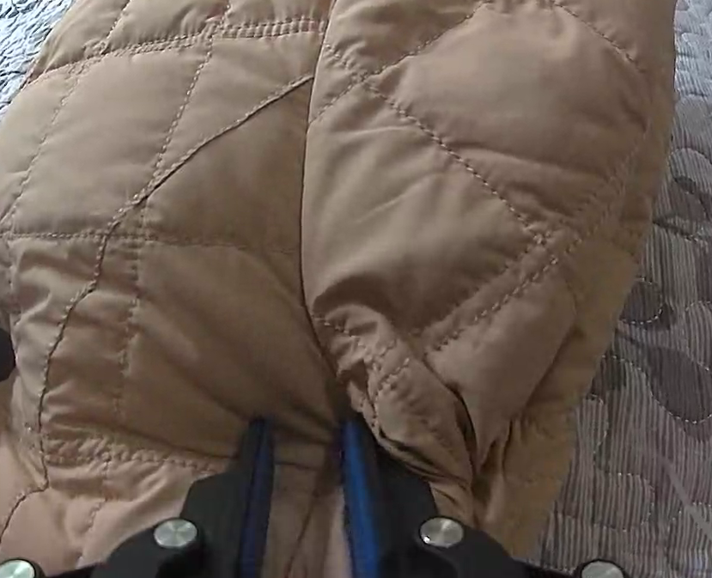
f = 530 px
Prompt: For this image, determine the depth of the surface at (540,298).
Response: approx. 106 millimeters

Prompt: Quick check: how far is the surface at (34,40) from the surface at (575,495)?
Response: approx. 457 millimeters

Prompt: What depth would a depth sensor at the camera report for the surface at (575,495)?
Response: approx. 129 millimeters

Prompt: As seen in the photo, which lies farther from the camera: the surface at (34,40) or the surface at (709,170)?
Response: the surface at (34,40)

